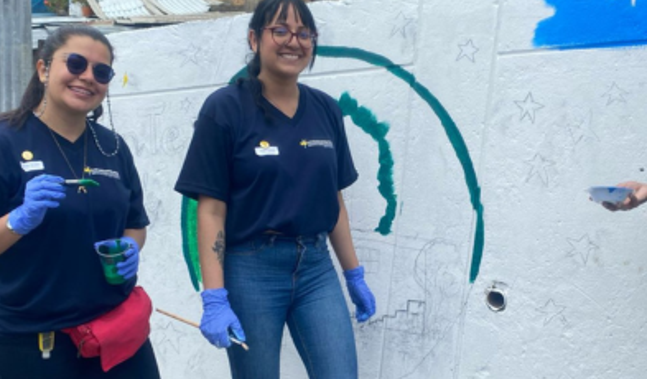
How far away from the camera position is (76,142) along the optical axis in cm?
259

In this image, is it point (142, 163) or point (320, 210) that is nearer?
point (320, 210)

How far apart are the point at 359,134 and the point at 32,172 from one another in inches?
49.3

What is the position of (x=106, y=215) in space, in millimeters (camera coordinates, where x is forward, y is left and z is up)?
(2545, 691, -81)

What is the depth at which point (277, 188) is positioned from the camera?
253 centimetres

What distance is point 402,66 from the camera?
9.82 ft

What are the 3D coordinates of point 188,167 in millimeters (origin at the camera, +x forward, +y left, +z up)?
(2533, 429, 71)

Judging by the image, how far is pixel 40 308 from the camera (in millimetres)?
2404

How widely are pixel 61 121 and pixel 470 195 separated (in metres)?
1.42

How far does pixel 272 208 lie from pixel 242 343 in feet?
1.45

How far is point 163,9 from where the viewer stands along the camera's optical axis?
8931 millimetres

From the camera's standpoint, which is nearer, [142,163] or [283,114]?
[283,114]

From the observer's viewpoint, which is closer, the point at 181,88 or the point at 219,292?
the point at 219,292

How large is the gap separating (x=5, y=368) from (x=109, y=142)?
0.79 metres

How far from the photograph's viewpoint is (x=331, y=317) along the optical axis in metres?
2.64

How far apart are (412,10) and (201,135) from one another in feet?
3.24

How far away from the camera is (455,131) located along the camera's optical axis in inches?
113

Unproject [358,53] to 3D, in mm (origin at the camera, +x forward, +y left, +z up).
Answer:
(3116, -139, 541)

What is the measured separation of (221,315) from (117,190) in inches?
21.3

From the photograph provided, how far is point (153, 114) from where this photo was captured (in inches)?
147

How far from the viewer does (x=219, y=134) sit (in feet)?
8.22
